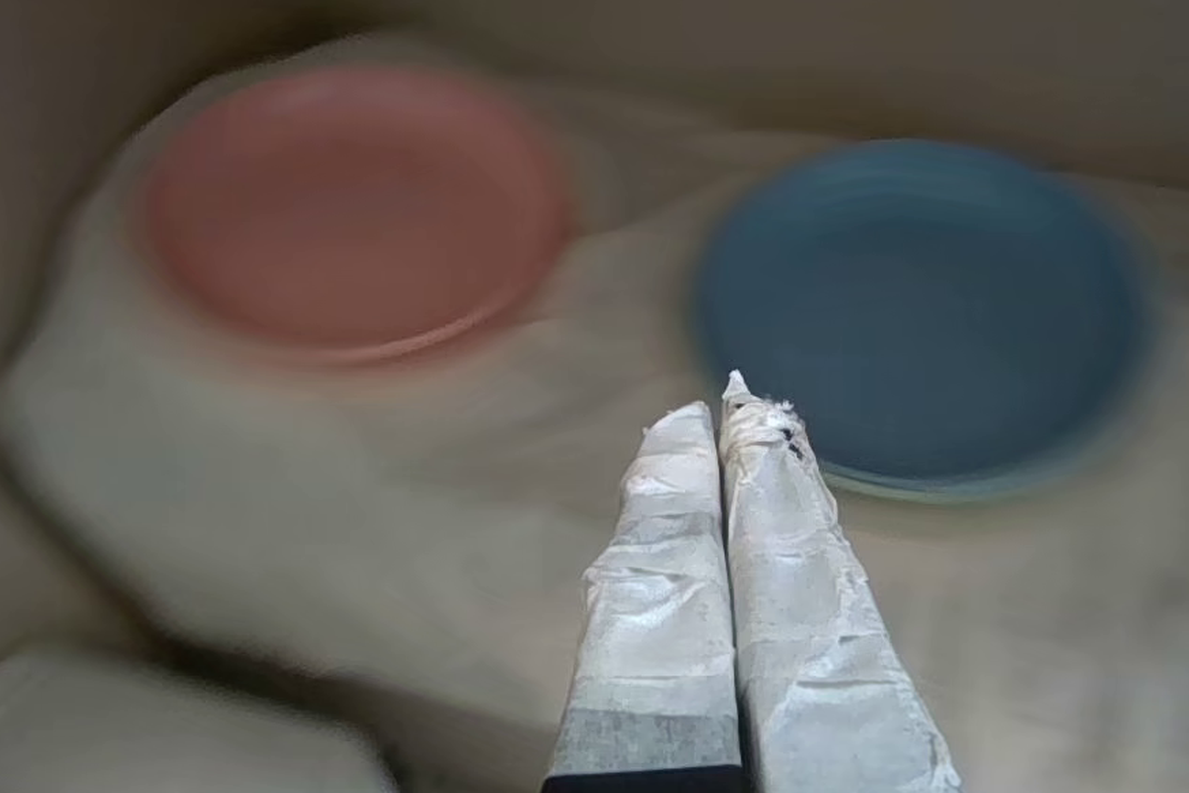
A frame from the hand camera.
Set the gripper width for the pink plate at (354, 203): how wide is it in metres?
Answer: roughly 0.193 m
